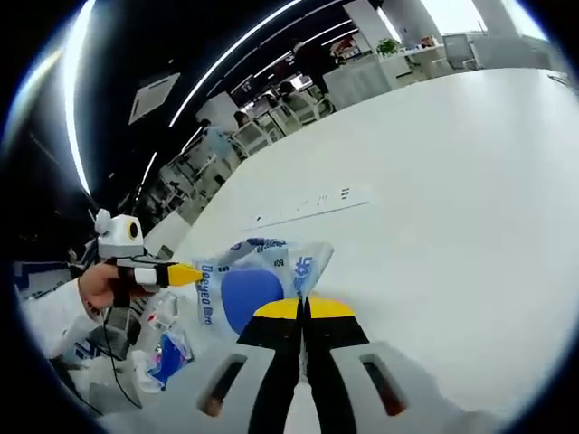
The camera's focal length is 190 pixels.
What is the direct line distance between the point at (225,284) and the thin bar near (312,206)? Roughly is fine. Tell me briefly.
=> Roughly 195 mm.
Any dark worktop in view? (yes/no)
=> no
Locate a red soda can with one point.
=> The camera can't see the red soda can from here.
